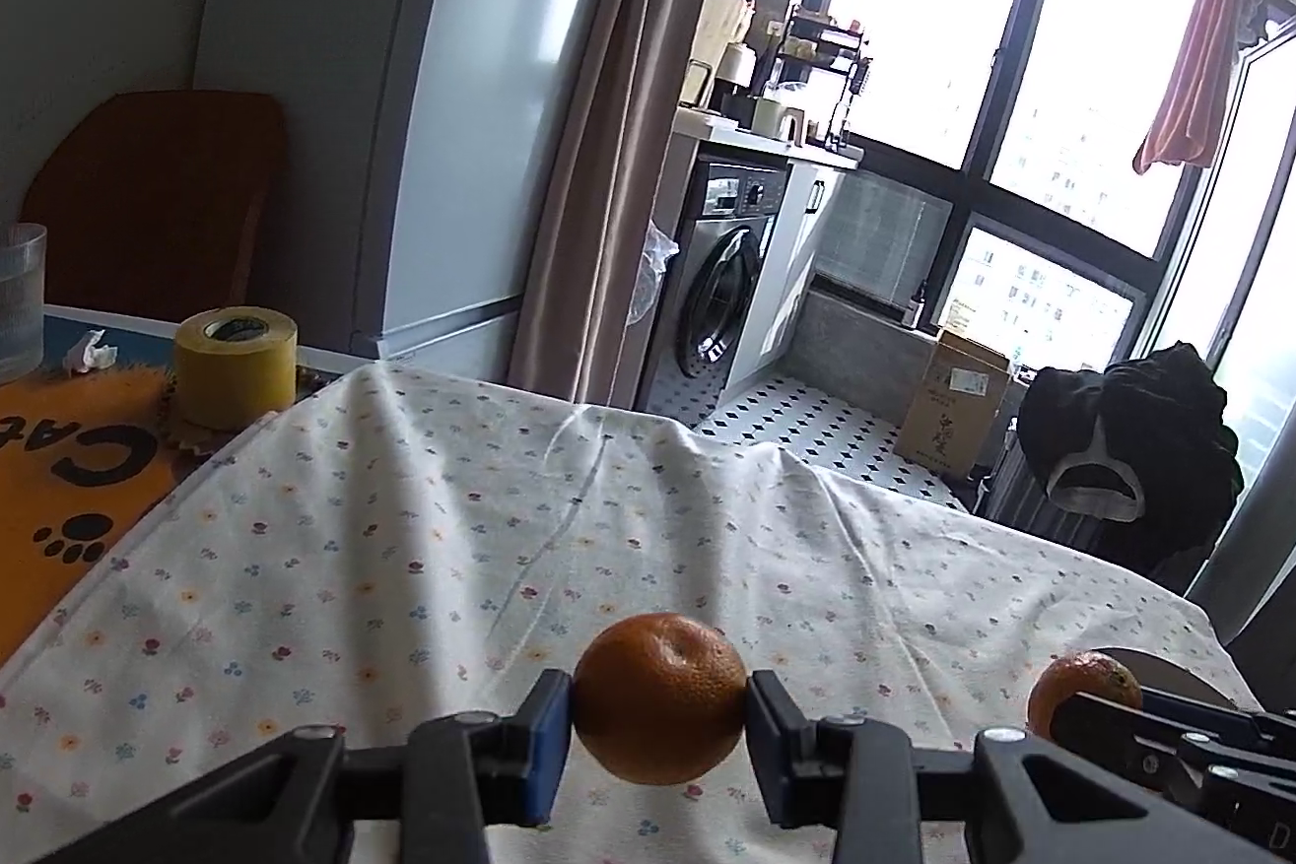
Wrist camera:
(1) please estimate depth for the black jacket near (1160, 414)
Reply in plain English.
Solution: In this image, the depth of the black jacket near (1160, 414) is roughly 1.015 metres.
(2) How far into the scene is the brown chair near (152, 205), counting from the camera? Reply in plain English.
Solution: The range from the camera to the brown chair near (152, 205) is 0.746 metres.
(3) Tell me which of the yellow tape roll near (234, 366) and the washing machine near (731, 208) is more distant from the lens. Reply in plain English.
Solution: Depth comparison of the yellow tape roll near (234, 366) and the washing machine near (731, 208): the farther is the washing machine.
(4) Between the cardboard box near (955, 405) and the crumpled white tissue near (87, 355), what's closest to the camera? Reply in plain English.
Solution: In the depth comparison of the cardboard box near (955, 405) and the crumpled white tissue near (87, 355), the closer one is the crumpled white tissue.
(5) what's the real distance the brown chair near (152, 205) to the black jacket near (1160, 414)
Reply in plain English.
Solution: The brown chair near (152, 205) and the black jacket near (1160, 414) are 1.563 metres apart.
